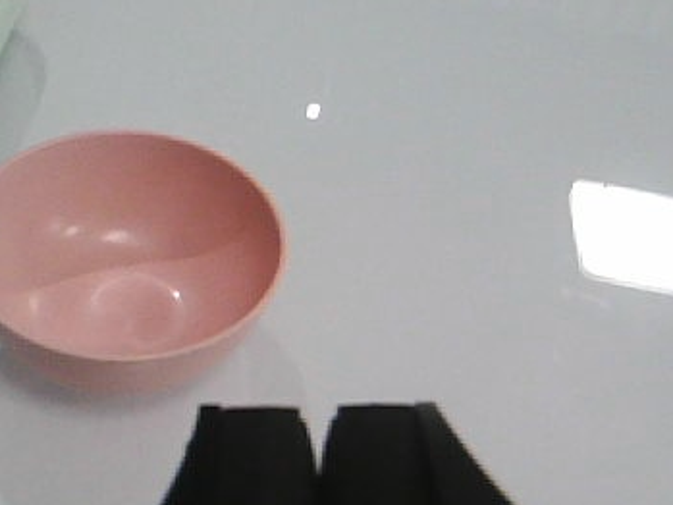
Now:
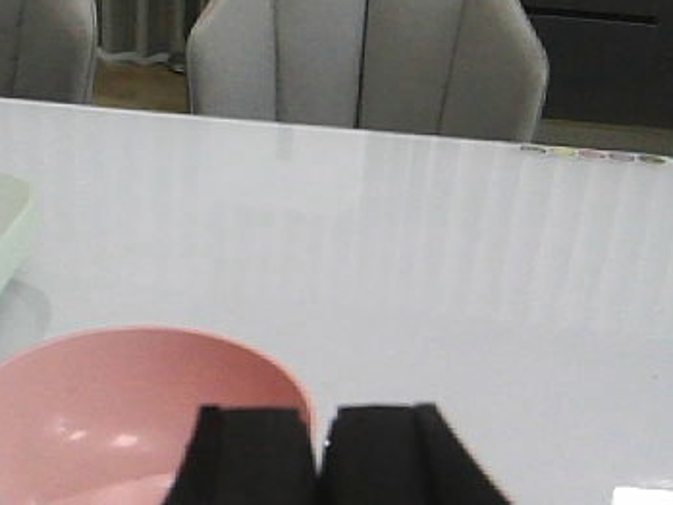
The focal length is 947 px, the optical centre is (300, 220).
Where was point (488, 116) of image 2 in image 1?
out of view
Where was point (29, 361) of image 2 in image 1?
[29, 163]
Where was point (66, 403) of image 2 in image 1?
[63, 200]
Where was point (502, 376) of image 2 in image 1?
[467, 176]
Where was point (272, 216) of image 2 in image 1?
out of view
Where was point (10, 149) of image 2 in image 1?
out of view
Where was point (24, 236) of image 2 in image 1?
out of view
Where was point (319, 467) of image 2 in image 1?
on the gripper
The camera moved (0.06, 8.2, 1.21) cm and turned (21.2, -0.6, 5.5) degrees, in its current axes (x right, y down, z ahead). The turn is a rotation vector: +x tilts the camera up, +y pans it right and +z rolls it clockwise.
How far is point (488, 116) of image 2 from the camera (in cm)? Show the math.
Same point in image 1: out of view, so can't triangulate
Estimated depth ≈ 127.0 cm
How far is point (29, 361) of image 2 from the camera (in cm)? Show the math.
Same point in image 1: (29, 163)
Lens distortion: small
Without the rotation = (29, 163) rotated by (-21.2, 0.6, -5.5) degrees = (39, 550)
Parallax in y = 550 − 361 = 189 px
Pixels from centre = 550 − 220 = 330 px
Depth = (focal length × move down − pixels from centre × move ahead) / parallax = (947 × 8.2 − 330 × 1.21) / 189 = (7765.4 − 399.3) / 189 = 7366.1 / 189 = 39.0 cm
